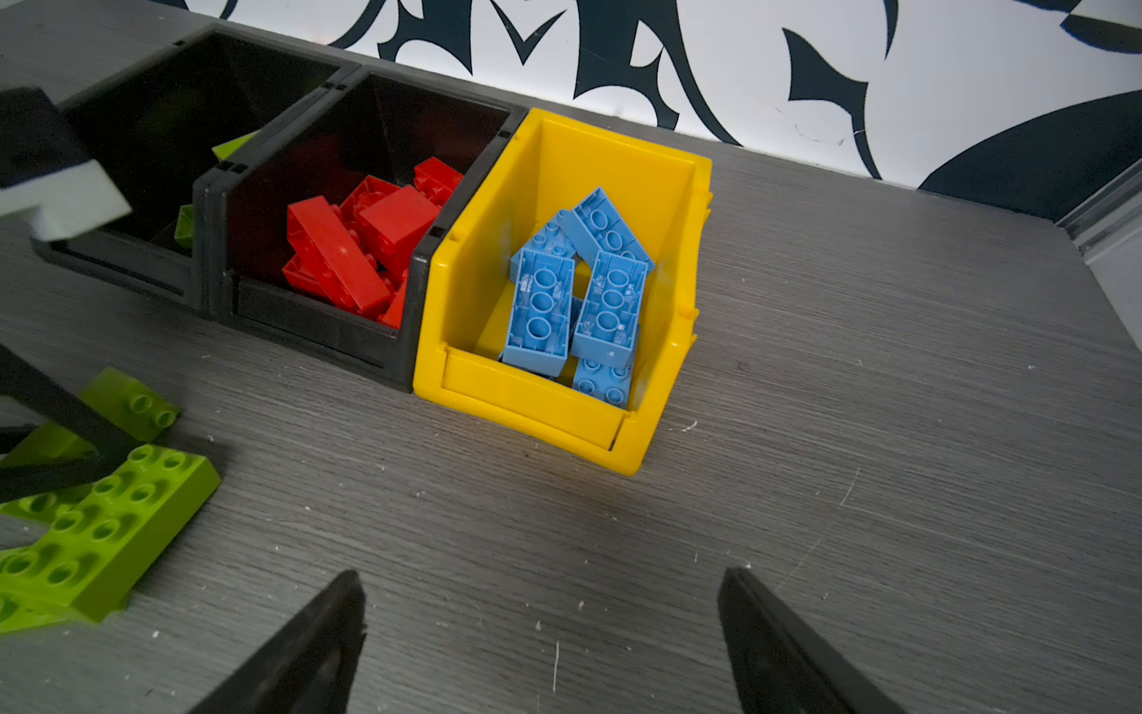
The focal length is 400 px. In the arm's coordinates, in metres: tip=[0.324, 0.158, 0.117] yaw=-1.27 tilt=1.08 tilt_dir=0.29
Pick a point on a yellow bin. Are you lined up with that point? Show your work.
Yellow bin: pixel (537, 402)
Spot straight below the gripper: (536, 624)
Error right in the picture ~ -0.001 m
Error up in the picture ~ 0.084 m
Picture right, in the arm's axes = (cos(yaw), sin(yaw)) = (cos(-1.27), sin(-1.27)) = (0.296, -0.955)
Picture up, in the arm's axes = (-sin(yaw), cos(yaw)) = (0.955, 0.296)
Move = error right * picture right + error up * picture up = -0.001 * (0.296, -0.955) + 0.084 * (0.955, 0.296) = (0.080, 0.026) m
Target = tip + move = (0.324, 0.158) + (0.080, 0.026) = (0.404, 0.184) m
Length of the move = sqrt(0.080**2 + 0.026**2) = 0.084 m
Lined up (within 0.02 m)? 0.084 >= 0.02, so no
